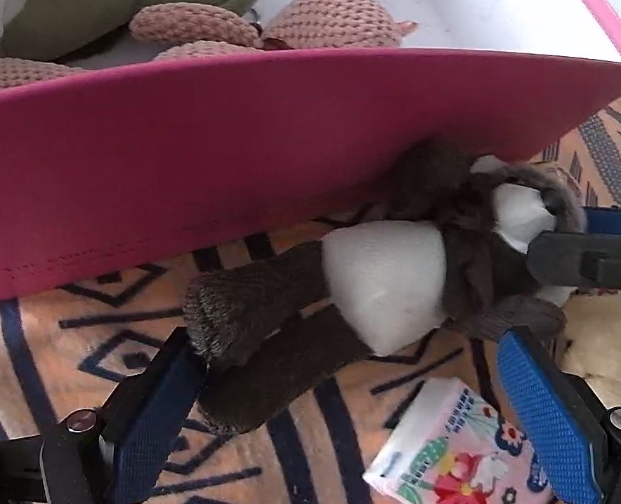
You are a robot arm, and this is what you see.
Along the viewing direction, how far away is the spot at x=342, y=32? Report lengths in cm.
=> Approx. 13.8 cm
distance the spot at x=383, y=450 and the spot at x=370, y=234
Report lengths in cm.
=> Approx. 8.4 cm
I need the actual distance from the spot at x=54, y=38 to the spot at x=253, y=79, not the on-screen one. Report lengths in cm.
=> Approx. 12.0 cm
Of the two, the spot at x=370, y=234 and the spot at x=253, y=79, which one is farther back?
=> The spot at x=370, y=234
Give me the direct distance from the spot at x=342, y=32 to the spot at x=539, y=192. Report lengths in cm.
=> Approx. 9.2 cm
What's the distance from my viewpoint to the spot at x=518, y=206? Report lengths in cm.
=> Approx. 13.6 cm
